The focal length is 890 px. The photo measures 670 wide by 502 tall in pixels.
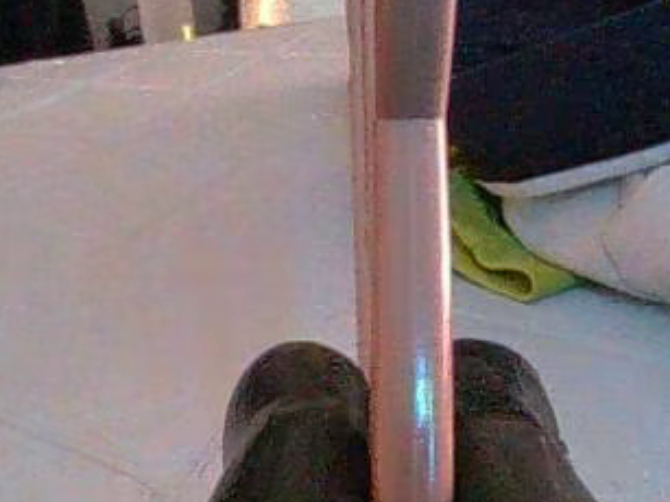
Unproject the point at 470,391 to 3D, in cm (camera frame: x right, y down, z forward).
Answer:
(1.2, 1.2, 7.7)

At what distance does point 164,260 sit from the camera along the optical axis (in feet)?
1.14

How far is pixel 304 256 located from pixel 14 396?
11.9 centimetres

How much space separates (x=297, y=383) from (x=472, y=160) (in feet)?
0.79

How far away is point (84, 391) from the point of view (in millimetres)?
265

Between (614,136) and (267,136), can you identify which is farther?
(267,136)

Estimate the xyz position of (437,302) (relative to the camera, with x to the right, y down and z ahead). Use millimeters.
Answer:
(8, 4, 72)

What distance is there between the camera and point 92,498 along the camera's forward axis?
0.22m

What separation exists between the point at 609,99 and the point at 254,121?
0.27 metres

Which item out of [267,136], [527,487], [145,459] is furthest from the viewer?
[267,136]

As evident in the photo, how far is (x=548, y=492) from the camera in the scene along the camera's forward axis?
0.06 metres

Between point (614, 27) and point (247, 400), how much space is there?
22.4cm

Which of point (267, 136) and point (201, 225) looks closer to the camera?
point (201, 225)

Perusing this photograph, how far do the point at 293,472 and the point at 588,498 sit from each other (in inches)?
0.87

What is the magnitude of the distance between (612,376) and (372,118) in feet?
0.61

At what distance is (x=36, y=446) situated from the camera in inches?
9.43

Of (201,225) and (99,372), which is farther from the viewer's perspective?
(201,225)

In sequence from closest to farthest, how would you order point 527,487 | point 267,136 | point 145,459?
point 527,487
point 145,459
point 267,136

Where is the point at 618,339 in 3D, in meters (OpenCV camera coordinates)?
(0.082, 0.026, 0.259)

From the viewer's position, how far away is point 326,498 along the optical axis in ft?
0.21

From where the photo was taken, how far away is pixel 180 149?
481mm

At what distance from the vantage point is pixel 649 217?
26.6 cm

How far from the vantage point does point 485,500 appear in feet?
0.21
